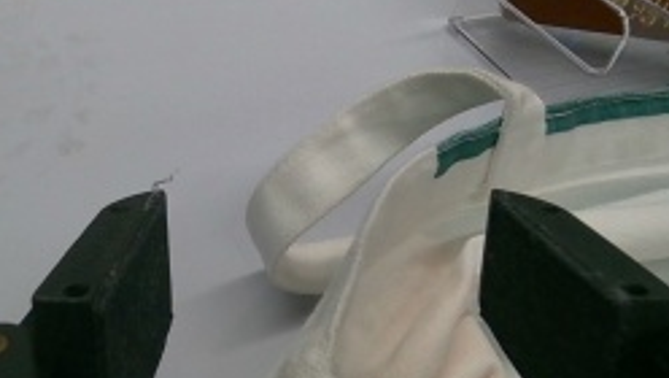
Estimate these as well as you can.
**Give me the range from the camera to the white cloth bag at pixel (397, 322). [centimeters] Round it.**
That's 16 cm.

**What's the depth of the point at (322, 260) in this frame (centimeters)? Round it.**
20 cm.

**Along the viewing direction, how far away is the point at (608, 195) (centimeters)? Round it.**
I'd say 21 cm.

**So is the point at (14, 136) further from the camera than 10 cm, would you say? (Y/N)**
Y

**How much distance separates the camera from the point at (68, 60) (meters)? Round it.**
The depth is 0.30 m.

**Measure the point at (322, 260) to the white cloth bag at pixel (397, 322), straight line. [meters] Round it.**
Around 0.05 m.

